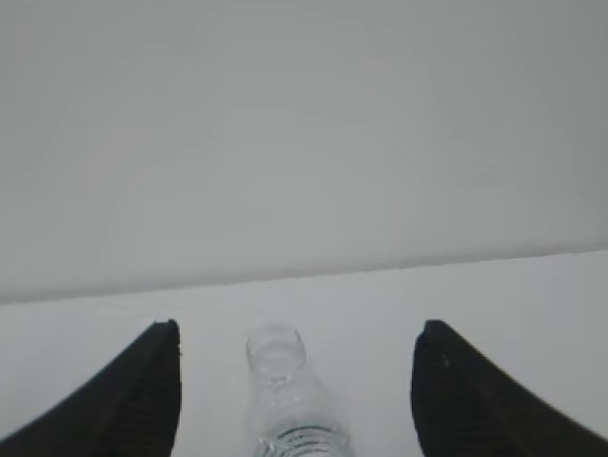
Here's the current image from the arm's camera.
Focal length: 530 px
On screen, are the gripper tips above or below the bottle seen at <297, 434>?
above

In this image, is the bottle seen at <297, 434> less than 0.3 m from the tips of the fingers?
yes

